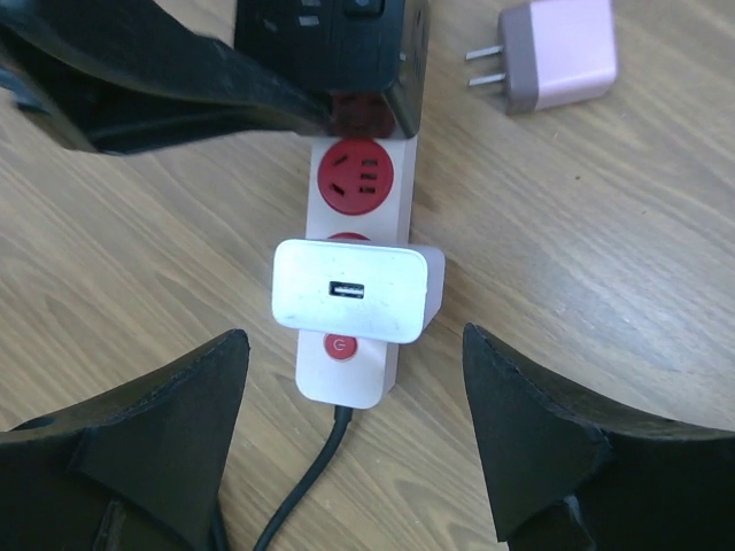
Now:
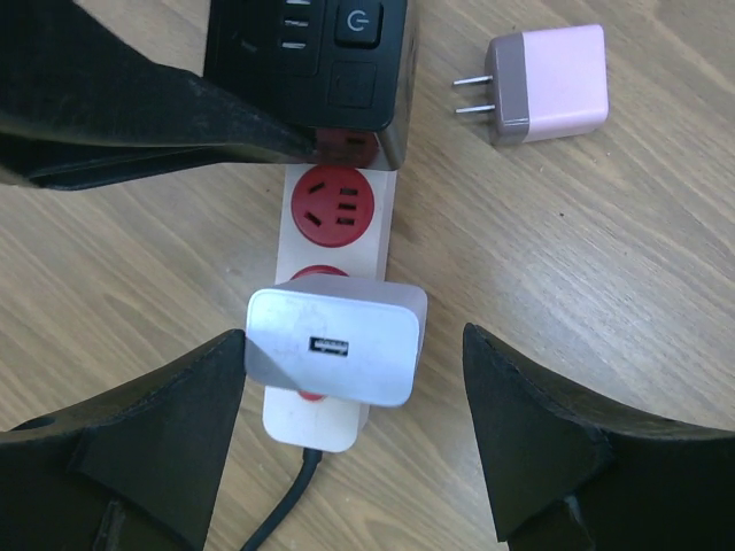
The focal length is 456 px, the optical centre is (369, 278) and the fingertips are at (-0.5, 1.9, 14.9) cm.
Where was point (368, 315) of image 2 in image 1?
[381, 259]
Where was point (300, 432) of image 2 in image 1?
[330, 390]
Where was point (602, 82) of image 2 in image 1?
[609, 42]
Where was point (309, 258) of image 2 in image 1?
[335, 227]
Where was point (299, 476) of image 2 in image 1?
[331, 436]
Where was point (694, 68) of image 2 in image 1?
[707, 25]
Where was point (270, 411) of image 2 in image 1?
[302, 371]
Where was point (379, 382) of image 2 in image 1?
[394, 321]
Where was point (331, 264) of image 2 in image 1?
[355, 231]
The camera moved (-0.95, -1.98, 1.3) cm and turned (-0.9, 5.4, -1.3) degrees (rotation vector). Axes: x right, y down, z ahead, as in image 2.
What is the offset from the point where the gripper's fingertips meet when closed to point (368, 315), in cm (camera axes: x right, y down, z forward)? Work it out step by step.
In image 1: (381, 259)
Lens distortion: small
Without the rotation = (381, 259) rotated by (0.9, -5.4, 1.3) degrees = (338, 252)
Shift in y = 252 - 315 = -63 px
Pixels from centre = 252 - 278 = -26 px
Depth = (focal length * move down - pixels from centre * move ahead) / shift = (456 * (-1.98) - (-26) * 1.3) / (-63) = (-902.88 - (-33.8)) / (-63) = -869.08 / (-63) = 13.8 cm
Right of the camera = (x - centre x) * depth / focal length = (368 - 369) * 13.8 / 456 = 0.0 cm
Down from the camera = (y - centre y) * depth / focal length = (315 - 278) * 13.8 / 456 = 1.1 cm
Offset = (right, down, depth) - fingertips = (0.0, 1.1, 13.8) - (-0.5, 1.9, 14.9) = (0.5, -0.8, -1.1) cm
Between the fingers? maybe
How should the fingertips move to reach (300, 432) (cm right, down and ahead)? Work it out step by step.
In image 1: (330, 390)
Lens distortion: small
Without the rotation = (330, 390) rotated by (0.9, -5.4, 1.3) degrees = (284, 382)
Shift in y = 382 - 432 = -50 px
Pixels from centre = 382 - 278 = 104 px
Depth = (focal length * move down - pixels from centre * move ahead) / shift = (456 * (-1.98) - 104 * 1.3) / (-50) = (-902.88 - 135.2) / (-50) = -1038.08 / (-50) = 20.8 cm
Right of the camera = (x - centre x) * depth / focal length = (300 - 369) * 20.8 / 456 = -3.1 cm
Down from the camera = (y - centre y) * depth / focal length = (432 - 278) * 20.8 / 456 = 7.0 cm
Offset = (right, down, depth) - fingertips = (-3.1, 7.0, 20.8) - (-0.5, 1.9, 14.9) = (-2.6, 5.1, 5.9) cm
Between the fingers? no
